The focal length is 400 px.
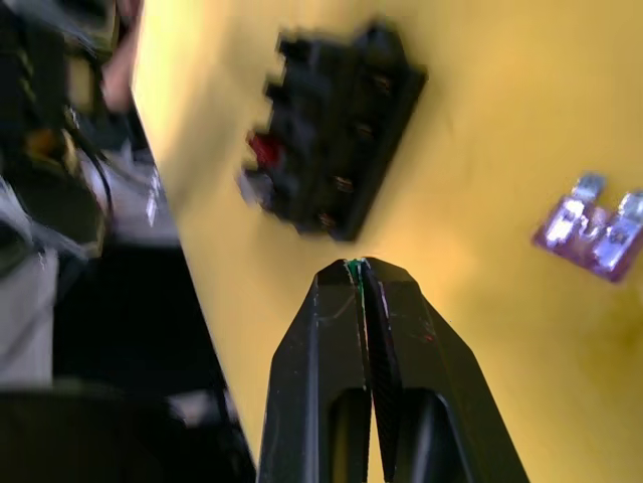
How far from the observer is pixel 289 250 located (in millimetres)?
181

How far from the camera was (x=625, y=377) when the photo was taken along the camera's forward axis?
0.080 m

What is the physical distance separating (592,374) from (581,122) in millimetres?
58

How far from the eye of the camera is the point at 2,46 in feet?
0.475

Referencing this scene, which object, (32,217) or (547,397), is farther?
(32,217)

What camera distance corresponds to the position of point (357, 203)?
143 mm

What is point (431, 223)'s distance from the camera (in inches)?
4.87

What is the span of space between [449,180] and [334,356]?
0.078 metres

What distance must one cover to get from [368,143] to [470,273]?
5.6 centimetres

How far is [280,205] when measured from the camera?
145mm

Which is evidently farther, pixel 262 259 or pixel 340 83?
pixel 262 259

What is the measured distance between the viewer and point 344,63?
0.122 meters

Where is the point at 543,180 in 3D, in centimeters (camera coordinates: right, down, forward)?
(5.6, -1.5, 9.8)

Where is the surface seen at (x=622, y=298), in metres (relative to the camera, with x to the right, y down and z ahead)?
(0.065, 0.013, 0.083)

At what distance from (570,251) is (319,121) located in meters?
0.081

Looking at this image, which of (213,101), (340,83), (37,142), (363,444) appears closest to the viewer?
(363,444)

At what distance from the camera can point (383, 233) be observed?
14.0cm

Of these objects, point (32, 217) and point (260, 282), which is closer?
point (32, 217)

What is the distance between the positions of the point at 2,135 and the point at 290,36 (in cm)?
12.4

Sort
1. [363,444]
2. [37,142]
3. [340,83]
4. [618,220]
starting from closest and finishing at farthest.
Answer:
[363,444] < [618,220] < [340,83] < [37,142]

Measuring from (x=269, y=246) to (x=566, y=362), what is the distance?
0.136m

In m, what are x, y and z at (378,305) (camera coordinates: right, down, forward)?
(0.011, 0.013, 0.076)

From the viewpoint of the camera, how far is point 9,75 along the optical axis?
14.9cm
